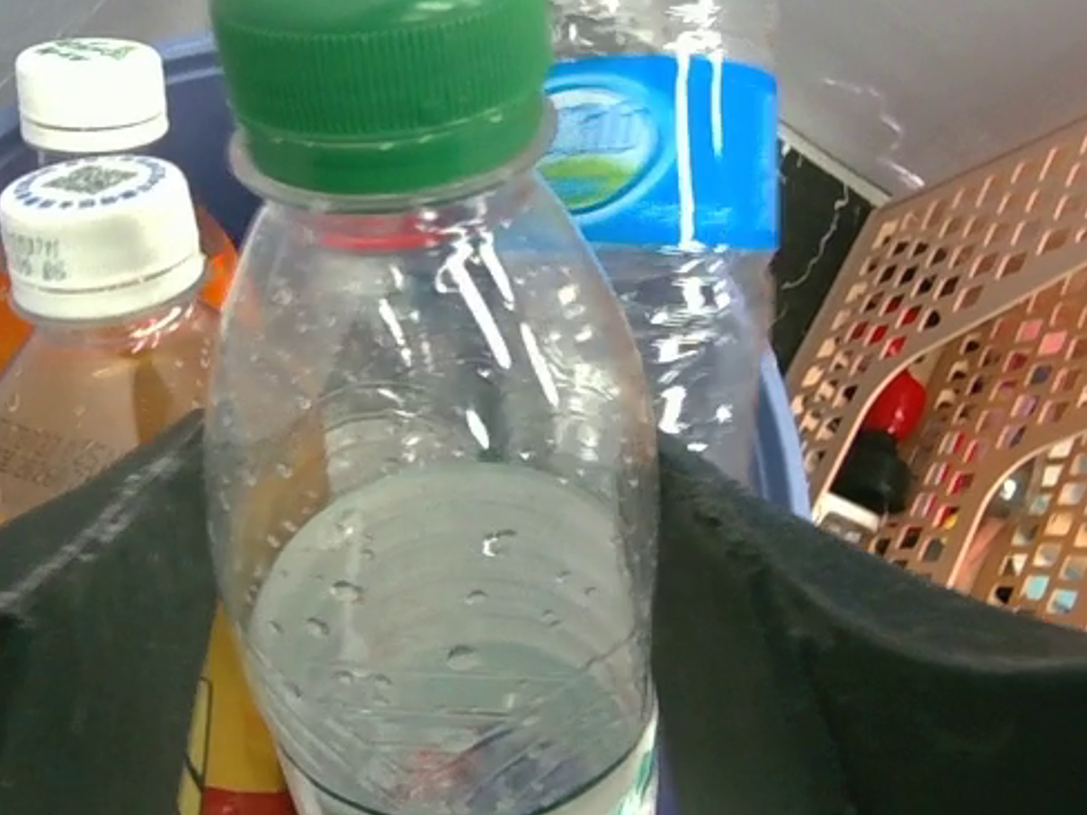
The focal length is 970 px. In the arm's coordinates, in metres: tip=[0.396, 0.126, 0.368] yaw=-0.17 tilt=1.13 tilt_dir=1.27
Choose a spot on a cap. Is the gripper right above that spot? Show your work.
Cap: at (380, 5)
Where the gripper would land: (425, 432)
Offset right in the picture ≈ -0.021 m
Offset up in the picture ≈ 0.032 m
Picture right, in the arm's axes = (cos(yaw), sin(yaw)) = (cos(-0.17), sin(-0.17)) = (0.986, -0.169)
Picture up, in the arm's axes = (-sin(yaw), cos(yaw)) = (0.169, 0.986)
Move = offset right · picture right + offset up · picture up = -0.021 · (0.986, -0.169) + 0.032 · (0.169, 0.986) = (-0.015, 0.035) m
New position = tip + move = (0.396, 0.126) + (-0.015, 0.035) = (0.381, 0.161) m
Length of the move = √((-0.015)² + 0.035²) = 0.038 m
Lined up (within 0.02 m)? 0.038 ≥ 0.02, so no
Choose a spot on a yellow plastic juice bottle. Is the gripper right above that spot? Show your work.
Yellow plastic juice bottle: at (97, 385)
Where the gripper would land: (425, 432)
Offset right in the picture ≈ -0.051 m
Offset up in the picture ≈ 0.009 m
Picture right, in the arm's axes = (cos(yaw), sin(yaw)) = (cos(-0.17), sin(-0.17)) = (0.986, -0.169)
Picture up, in the arm's axes = (-sin(yaw), cos(yaw)) = (0.169, 0.986)
Move = offset right · picture right + offset up · picture up = -0.051 · (0.986, -0.169) + 0.009 · (0.169, 0.986) = (-0.049, 0.017) m
New position = tip + move = (0.396, 0.126) + (-0.049, 0.017) = (0.347, 0.143) m
Length of the move = √((-0.049)² + 0.017²) = 0.052 m
Lined up (within 0.02 m)? 0.052 ≥ 0.02, so no
